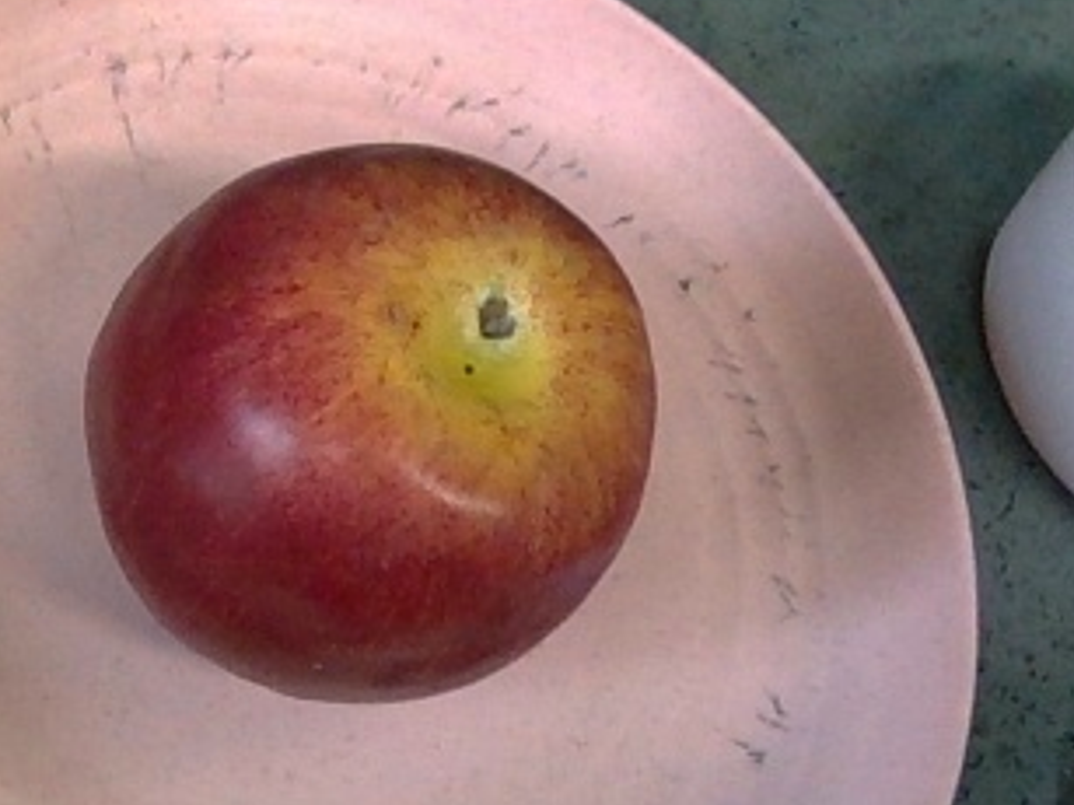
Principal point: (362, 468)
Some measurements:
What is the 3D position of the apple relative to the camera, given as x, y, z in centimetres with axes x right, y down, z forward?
[0.2, -0.8, 16.8]
